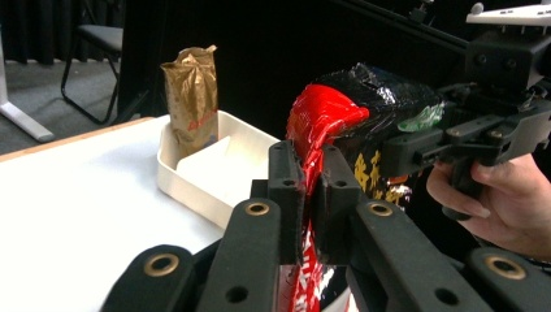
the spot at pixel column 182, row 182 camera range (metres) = 0.35
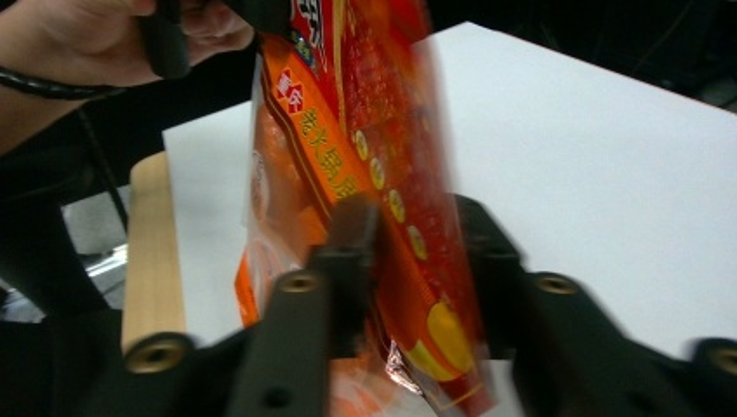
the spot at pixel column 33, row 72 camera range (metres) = 0.25
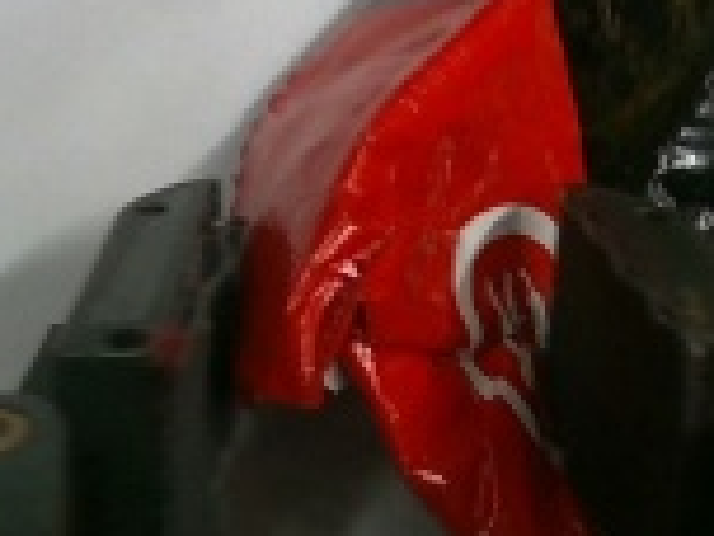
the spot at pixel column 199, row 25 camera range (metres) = 0.12
